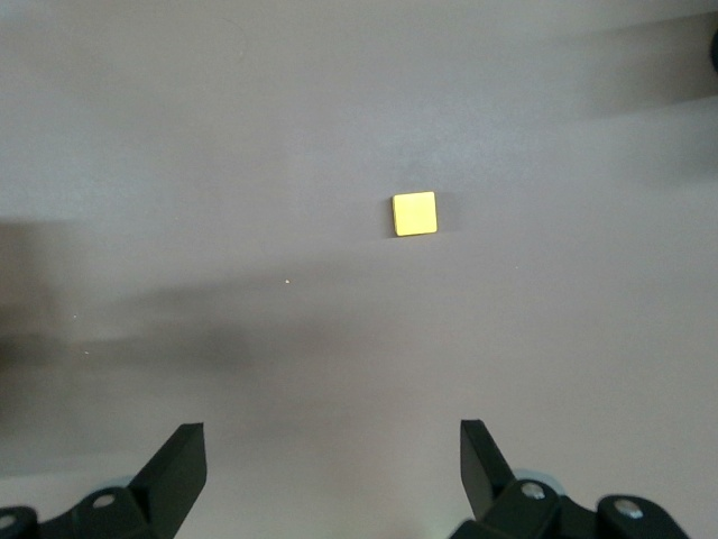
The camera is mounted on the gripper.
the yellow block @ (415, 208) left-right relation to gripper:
right
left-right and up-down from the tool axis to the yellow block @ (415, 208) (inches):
right: 3.1 and up: 3.7
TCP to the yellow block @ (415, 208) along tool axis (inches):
14.8
